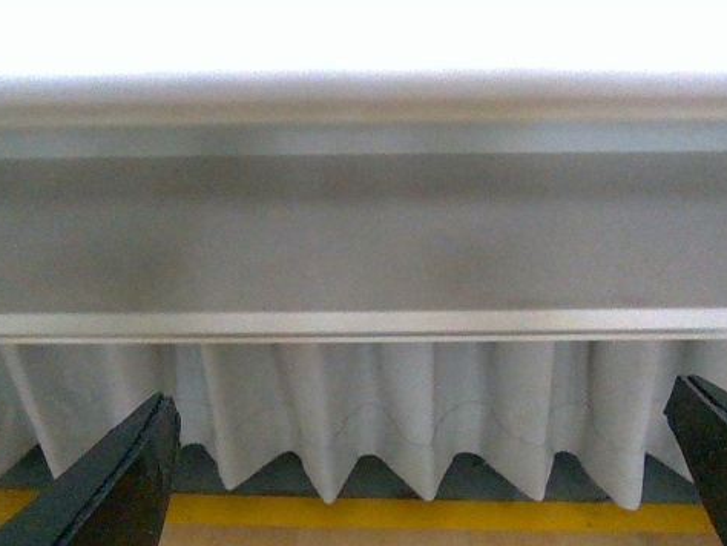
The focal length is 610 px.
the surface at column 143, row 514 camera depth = 9 cm
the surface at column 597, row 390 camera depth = 84 cm
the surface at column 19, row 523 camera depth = 7 cm
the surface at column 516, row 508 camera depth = 84 cm
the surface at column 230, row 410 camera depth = 83 cm
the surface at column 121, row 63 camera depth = 23 cm
